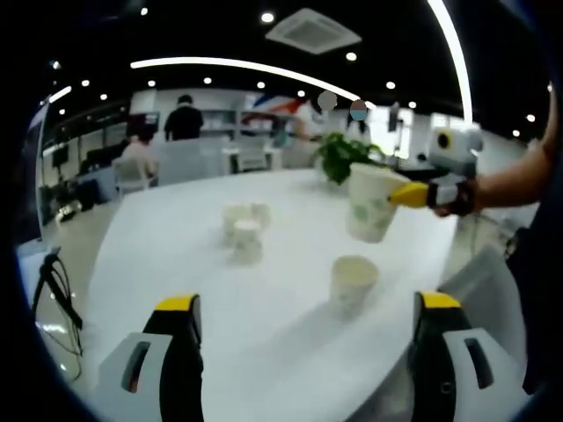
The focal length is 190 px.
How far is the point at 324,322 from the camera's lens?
0.862 ft

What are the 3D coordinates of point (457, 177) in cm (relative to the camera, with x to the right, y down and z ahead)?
(21.5, -5.4, 18.6)

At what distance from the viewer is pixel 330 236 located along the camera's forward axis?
52.4 centimetres

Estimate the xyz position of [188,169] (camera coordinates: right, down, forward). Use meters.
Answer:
(-0.688, -0.290, 0.980)

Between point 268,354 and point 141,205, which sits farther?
point 141,205

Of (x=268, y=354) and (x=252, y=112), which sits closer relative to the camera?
(x=268, y=354)

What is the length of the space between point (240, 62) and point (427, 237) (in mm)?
4009

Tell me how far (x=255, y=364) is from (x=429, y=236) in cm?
66.0

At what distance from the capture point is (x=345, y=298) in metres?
0.25

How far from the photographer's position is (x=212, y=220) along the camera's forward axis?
548mm

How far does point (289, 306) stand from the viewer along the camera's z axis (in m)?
0.29

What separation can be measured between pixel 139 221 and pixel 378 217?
2.315 ft

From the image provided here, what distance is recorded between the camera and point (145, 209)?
1.865 feet

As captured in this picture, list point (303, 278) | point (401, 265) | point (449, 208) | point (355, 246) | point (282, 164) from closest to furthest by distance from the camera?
point (449, 208) < point (303, 278) < point (401, 265) < point (355, 246) < point (282, 164)

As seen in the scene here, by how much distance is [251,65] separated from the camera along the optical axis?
9.022 feet

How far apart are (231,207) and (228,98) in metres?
5.50

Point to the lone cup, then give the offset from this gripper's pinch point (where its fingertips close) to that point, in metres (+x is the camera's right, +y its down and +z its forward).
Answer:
(354, 280), offset (0.075, 0.037, 0.113)

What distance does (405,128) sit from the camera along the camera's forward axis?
480.1cm
